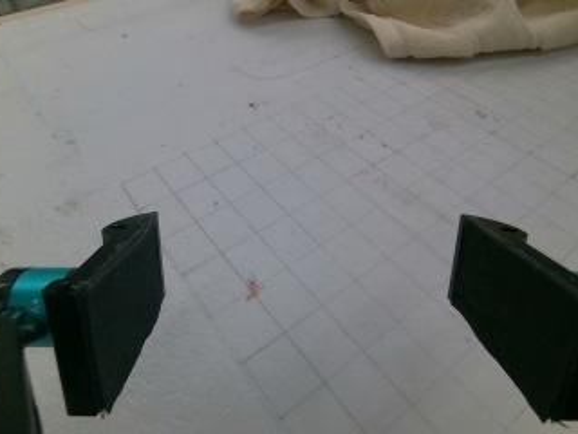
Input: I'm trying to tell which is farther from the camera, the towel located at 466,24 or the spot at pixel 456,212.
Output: the towel located at 466,24
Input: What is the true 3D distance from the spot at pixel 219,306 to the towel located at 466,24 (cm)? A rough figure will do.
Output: 27 centimetres
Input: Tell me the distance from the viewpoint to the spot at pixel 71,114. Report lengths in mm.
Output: 247 millimetres
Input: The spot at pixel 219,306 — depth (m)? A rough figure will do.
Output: 0.16 metres
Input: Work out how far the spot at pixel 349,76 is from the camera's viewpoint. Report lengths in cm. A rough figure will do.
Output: 29 centimetres
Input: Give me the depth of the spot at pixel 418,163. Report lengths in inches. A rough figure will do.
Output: 9 inches
